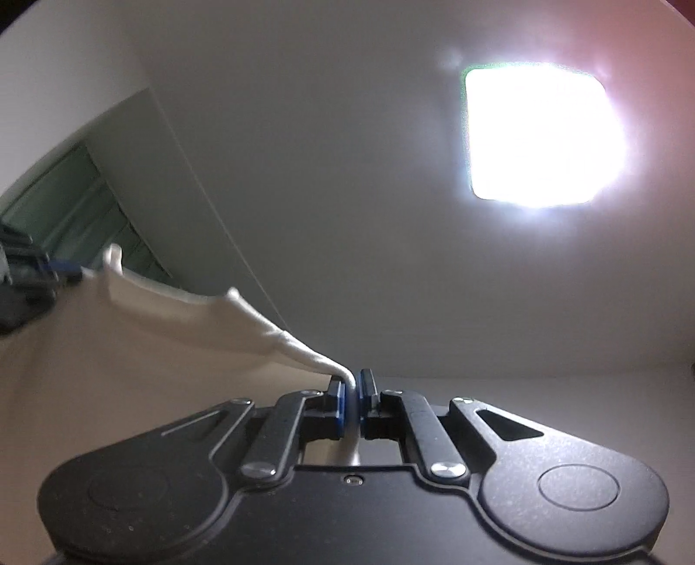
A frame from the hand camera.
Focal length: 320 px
What's the distance from my viewpoint to the spot at pixel (349, 147)?
A. 932 millimeters
B. 1985 millimeters
A. 932 millimeters

please estimate depth for the spot at pixel (216, 118)
A. 1913 millimeters
B. 878 millimeters
B. 878 millimeters

distance the spot at pixel (560, 276) and the ceiling light at (539, 134)
A. 213 millimeters
B. 377 millimeters
C. 667 millimeters
C. 667 millimeters

I want to know how far the ceiling light at (539, 134) is from the camera.
A. 754 millimeters
B. 2114 millimeters
C. 1263 millimeters
D. 450 millimeters
A. 754 millimeters

which of the spot at pixel (560, 276) and the spot at pixel (410, 72) does the camera see from farther away
A. the spot at pixel (410, 72)
B. the spot at pixel (560, 276)
B. the spot at pixel (560, 276)

Estimate the camera's range to the spot at pixel (365, 318).
A. 1653 millimeters
B. 978 millimeters
A. 1653 millimeters

Please report the distance between the lens and the spot at pixel (345, 259).
A. 1342 millimeters
B. 885 millimeters
A. 1342 millimeters

Distance of the spot at pixel (577, 387) from the lens?
A. 1693 millimeters
B. 780 millimeters
C. 7984 millimeters
D. 3677 millimeters
A. 1693 millimeters

